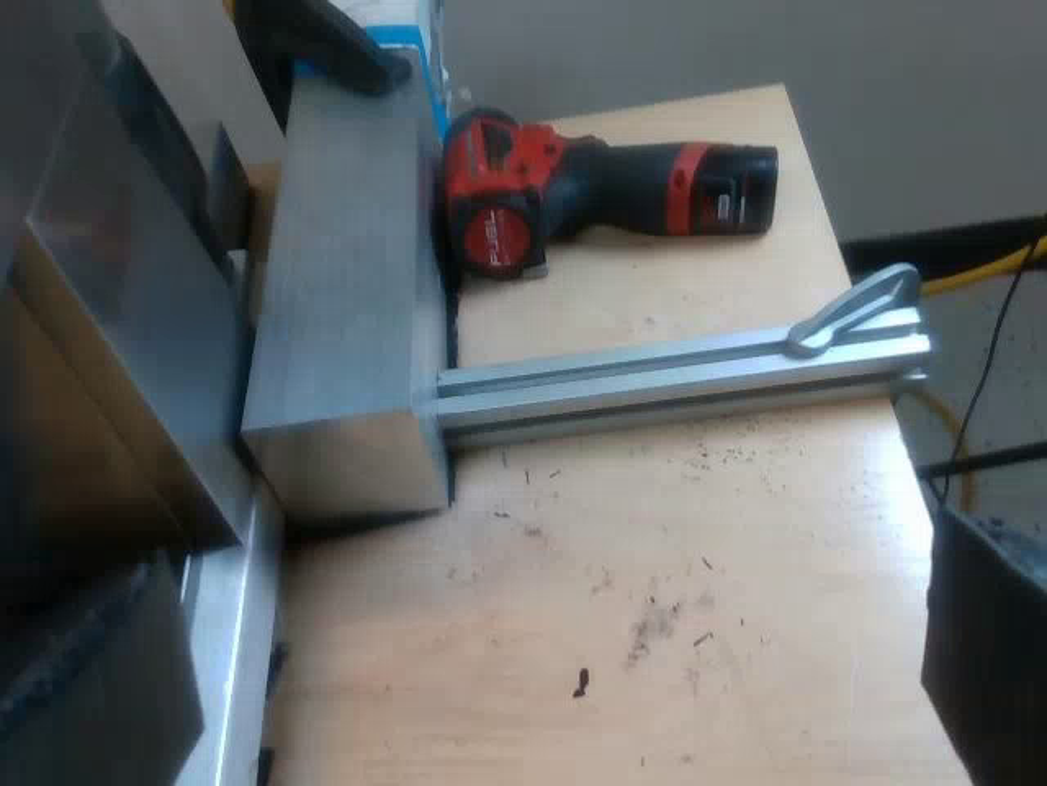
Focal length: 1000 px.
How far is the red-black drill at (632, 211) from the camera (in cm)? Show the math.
Real size ~ 18.3 cm
Endpoints: (444, 186), (764, 230)
Size in pixels = sqrt((764 - 444)**2 + (230 - 186)**2) = 323 px
Distance = focal length * real size / size in pixels = 1000 * 18.3 / 323 = 56.7 cm
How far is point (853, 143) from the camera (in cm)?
121.3
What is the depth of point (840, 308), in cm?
47.9
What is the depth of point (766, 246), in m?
0.57
